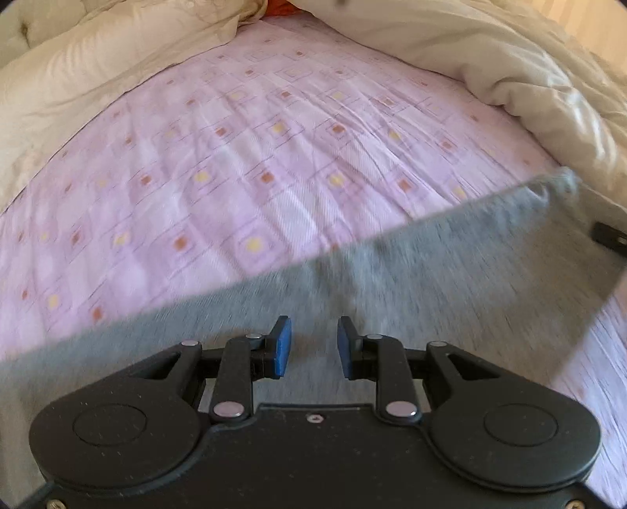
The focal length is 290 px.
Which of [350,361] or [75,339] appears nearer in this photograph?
[350,361]

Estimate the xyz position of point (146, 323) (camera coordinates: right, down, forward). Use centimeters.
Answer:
(-11.1, 4.4, 16.5)

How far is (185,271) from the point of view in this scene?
0.619ft

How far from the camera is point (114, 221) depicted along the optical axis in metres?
0.205

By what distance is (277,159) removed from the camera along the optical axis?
0.236 meters

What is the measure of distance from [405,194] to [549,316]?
160 mm

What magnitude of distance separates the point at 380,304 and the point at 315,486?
0.148 meters

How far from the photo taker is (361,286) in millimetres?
187

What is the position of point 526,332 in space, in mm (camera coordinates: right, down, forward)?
(158, 58, 175)

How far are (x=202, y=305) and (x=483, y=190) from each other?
0.248m

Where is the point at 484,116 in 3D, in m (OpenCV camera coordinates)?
(0.207, -0.173, 0.288)

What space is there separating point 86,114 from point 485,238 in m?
0.495

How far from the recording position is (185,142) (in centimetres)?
24.5

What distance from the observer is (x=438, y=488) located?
0.037 metres

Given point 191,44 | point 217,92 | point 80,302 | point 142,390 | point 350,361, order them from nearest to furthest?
point 142,390 < point 350,361 < point 80,302 < point 217,92 < point 191,44

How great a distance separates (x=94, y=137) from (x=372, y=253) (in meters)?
0.345

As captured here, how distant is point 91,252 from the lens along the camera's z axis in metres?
0.191

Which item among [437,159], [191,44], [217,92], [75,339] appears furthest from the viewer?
[191,44]

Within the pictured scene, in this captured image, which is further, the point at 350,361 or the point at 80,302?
the point at 80,302

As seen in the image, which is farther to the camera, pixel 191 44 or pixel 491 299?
pixel 191 44

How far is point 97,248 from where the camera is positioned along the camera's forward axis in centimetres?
19.3

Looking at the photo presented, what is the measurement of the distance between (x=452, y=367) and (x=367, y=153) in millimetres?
205

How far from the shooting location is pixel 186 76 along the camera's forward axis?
0.307 metres
